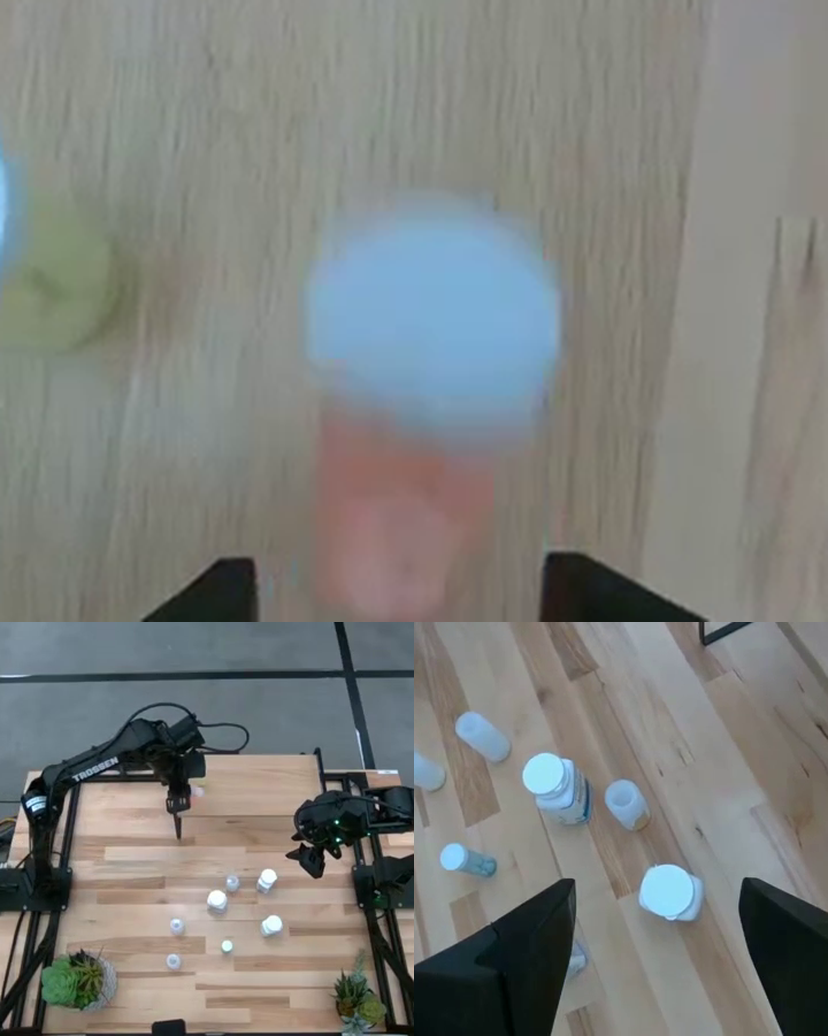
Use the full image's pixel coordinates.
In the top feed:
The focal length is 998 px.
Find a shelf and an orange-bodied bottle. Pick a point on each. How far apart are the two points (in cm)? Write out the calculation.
Shelf: at (176, 237), depth ≈ 16.0 cm
Orange-bodied bottle: at (399, 451), depth ≈ 15.9 cm
Difference in the image plane ≈ 5.0 cm
Depth difference = 16.0 − 15.9 = 0.1 cm
Total distance = √(difference in the image plane² + depth difference²) = √(5.0² + 0.1²) = 5.0 cm
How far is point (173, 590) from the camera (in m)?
0.161
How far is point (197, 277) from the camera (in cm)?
16.0
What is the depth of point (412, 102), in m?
0.158
